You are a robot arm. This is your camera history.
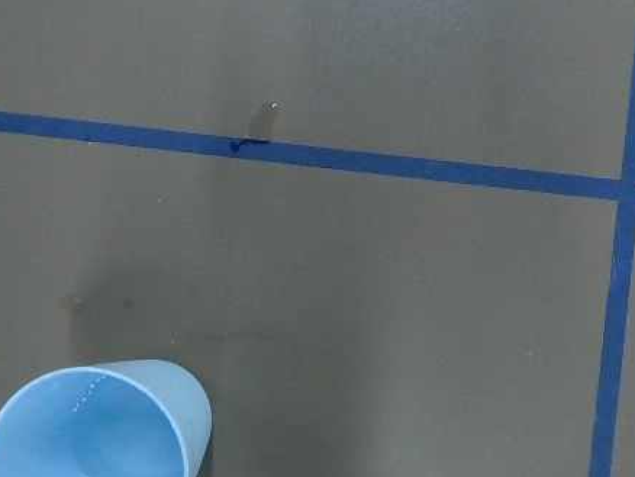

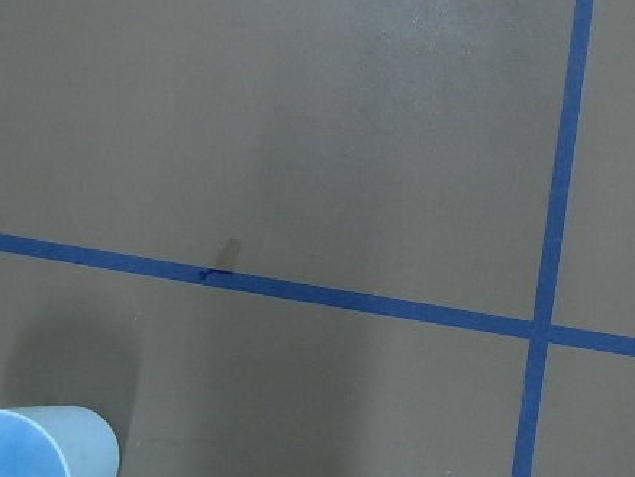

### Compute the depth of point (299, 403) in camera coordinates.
roughly 37.5 cm

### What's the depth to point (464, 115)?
roughly 38.2 cm

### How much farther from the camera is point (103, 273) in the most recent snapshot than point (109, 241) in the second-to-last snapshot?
5.8 cm

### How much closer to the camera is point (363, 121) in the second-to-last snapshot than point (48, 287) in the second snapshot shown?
6.7 cm

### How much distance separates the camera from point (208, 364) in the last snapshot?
roughly 38.1 cm

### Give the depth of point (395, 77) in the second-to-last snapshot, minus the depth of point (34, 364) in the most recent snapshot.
-6.5 cm

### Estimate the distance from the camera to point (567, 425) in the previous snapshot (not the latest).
roughly 31.7 cm

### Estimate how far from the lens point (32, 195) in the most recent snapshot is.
roughly 39.8 cm

